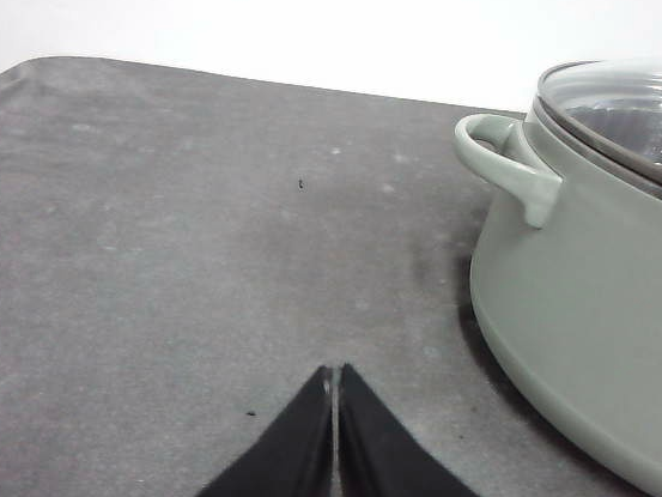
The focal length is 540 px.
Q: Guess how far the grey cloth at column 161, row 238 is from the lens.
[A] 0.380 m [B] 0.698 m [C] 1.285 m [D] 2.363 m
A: A
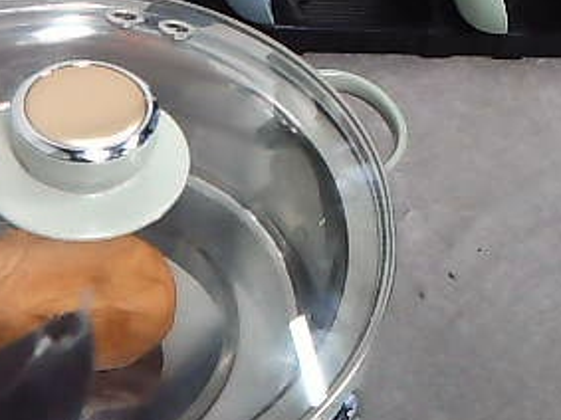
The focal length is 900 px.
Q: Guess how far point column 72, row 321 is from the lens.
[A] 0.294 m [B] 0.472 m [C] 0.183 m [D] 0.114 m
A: D
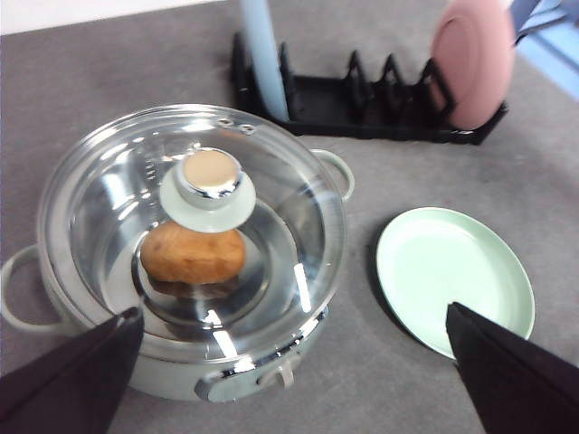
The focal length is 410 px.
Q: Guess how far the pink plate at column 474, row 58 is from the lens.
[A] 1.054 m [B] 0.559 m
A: B
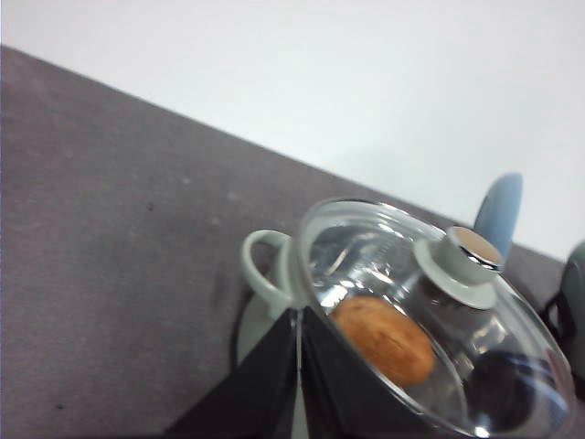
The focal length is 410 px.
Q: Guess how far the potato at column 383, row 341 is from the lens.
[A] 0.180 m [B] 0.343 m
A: B
